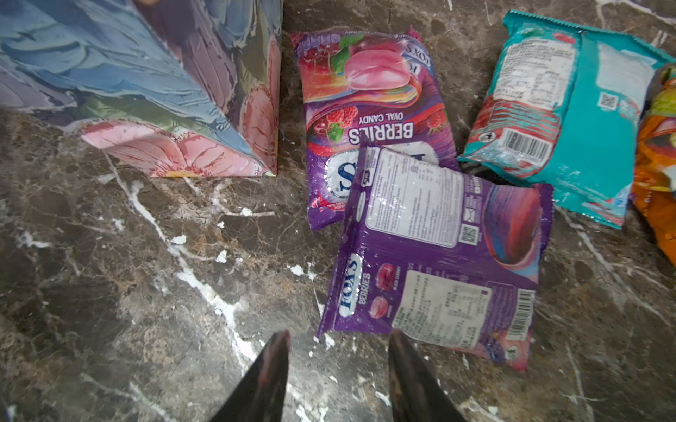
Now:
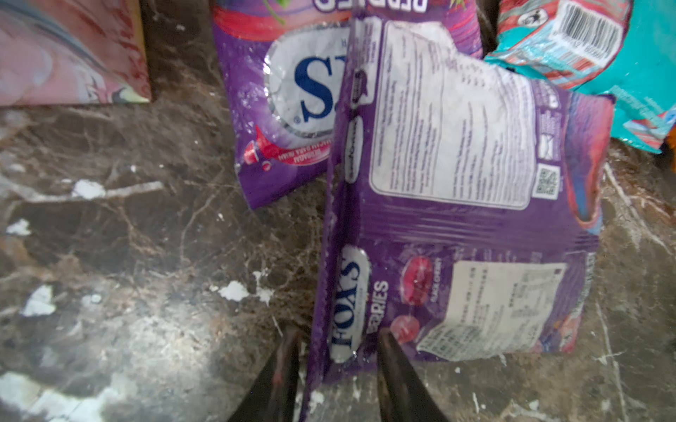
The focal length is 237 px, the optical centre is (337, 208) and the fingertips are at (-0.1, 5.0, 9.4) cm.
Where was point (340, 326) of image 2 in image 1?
[345, 295]
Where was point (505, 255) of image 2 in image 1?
[440, 273]
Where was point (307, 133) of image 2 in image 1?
[341, 196]
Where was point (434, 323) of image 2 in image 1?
[397, 304]
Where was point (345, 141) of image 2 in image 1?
[357, 202]
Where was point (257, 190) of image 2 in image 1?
[315, 220]
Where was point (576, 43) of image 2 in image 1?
[516, 152]
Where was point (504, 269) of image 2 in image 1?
[439, 280]
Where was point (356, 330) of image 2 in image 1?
[353, 298]
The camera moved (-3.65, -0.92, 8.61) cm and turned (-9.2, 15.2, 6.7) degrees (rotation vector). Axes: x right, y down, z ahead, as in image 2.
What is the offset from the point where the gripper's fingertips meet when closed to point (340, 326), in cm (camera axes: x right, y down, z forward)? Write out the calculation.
In image 1: (345, 295)
Lens distortion: small
Corrected for the turn = (345, 295) rotated by (9.2, -15.2, -6.7) degrees = (290, 257)
Parallax in y = 257 - 326 = -69 px
Pixels from centre = 257 - 208 = 49 px
Depth = (focal length * move down - pixels from centre * move ahead) / parallax = (237 * (-0.92) - 49 * 8.61) / (-69) = (-218.04 - 421.89) / (-69) = -639.93 / (-69) = 9.3 cm
Right of the camera: about 0.1 cm
Down from the camera: about 4.3 cm
Offset = (right, down, depth) - fingertips = (0.1, 4.3, 9.3) - (-0.1, 5.0, 9.4) = (0.2, -0.7, -0.1) cm
Would the fingertips close on that exact spot? yes
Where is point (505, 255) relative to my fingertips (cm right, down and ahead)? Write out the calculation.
In image 1: (440, 273)
Lens distortion: small
Corrected for the turn = (440, 273) rotated by (9.2, -15.2, -6.7) degrees = (374, 222)
Parallax in x = 374 - 505 = -131 px
Pixels from centre = 374 - 337 = 37 px
Depth = (focal length * move right - pixels from centre * move ahead) / parallax = (237 * (-3.65) - 37 * 8.61) / (-131) = (-865.05 - 318.57) / (-131) = -1183.62 / (-131) = 9.0 cm
Right of the camera = (x - centre x) * depth / focal length = (505 - 337) * 9.0 / 237 = 6.4 cm
Down from the camera = (y - centre y) * depth / focal length = (255 - 208) * 9.0 / 237 = 1.8 cm
Offset = (right, down, depth) - fingertips = (6.4, 1.8, 9.0) - (-0.1, 5.0, 9.4) = (6.5, -3.2, -0.4) cm
Would the fingertips close on that exact spot? no
